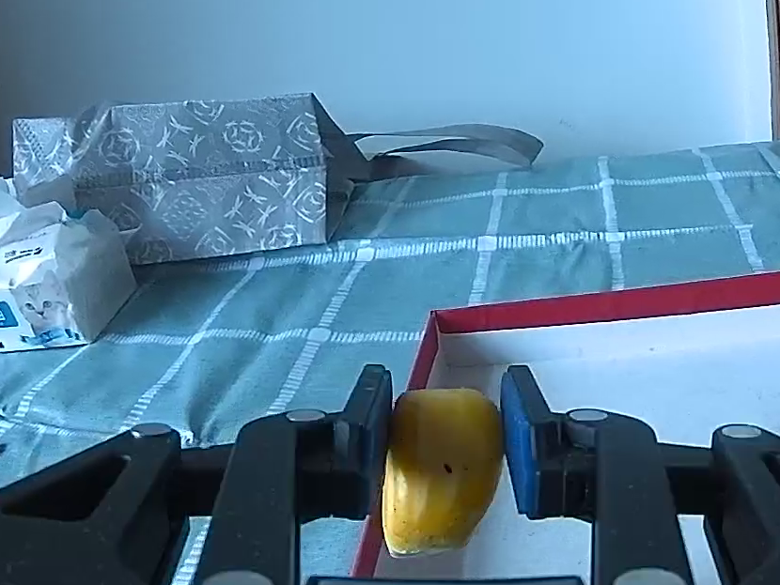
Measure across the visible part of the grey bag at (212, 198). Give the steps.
True size ≈ 12.1 cm
Edge pixels: (207, 101), (216, 256)
Apparent size = √((216 - 207)² + (256 - 101)²) = 155 px
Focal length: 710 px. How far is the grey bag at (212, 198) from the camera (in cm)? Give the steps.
Depth = focal length × true size / apparent size = 710 × 12.1 / 155 = 55.4 cm
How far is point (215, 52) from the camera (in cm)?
80.9
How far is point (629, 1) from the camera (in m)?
0.708
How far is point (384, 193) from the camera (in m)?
0.626
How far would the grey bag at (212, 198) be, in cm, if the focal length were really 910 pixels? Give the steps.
Depth = focal length × true size / apparent size = 910 × 12.1 / 155 = 71.0 cm
